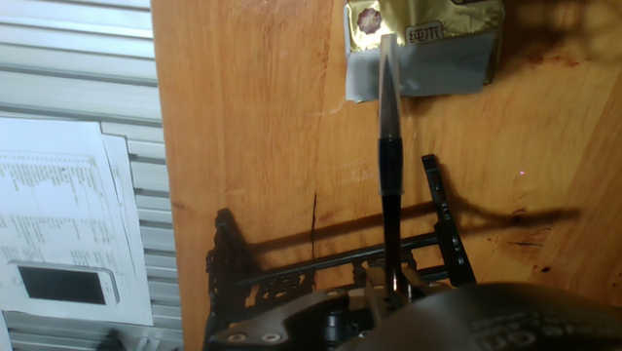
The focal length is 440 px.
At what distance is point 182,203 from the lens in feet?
1.704

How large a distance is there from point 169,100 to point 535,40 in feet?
1.173

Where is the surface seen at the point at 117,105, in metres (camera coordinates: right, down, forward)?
(-0.202, -0.073, 0.465)

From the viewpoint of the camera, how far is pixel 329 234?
530mm

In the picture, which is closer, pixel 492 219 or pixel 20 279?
pixel 492 219

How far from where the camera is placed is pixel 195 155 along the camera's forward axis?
48.6cm

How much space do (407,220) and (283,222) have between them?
14.6cm

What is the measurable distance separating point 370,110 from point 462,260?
6.69 inches

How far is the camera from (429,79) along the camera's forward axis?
37.0 centimetres

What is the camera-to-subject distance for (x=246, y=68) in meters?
0.432

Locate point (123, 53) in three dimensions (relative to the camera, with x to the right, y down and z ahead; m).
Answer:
(-0.184, -0.119, 0.436)

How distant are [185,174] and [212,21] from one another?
17.3cm

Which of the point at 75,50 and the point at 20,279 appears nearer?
the point at 75,50

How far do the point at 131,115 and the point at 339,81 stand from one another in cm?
22.1

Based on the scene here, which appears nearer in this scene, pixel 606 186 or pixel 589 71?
pixel 589 71

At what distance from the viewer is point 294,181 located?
0.495 meters

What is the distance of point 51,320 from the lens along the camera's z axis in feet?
2.096

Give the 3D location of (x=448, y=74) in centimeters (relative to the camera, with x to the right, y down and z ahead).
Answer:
(11.4, -8.4, 36.6)

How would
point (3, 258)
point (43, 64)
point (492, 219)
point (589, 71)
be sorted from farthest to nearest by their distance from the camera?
point (3, 258) → point (492, 219) → point (43, 64) → point (589, 71)

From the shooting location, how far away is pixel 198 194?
512 millimetres

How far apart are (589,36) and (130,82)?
1.442ft

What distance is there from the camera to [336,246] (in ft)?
1.765

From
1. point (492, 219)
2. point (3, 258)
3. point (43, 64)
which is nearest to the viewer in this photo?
point (43, 64)
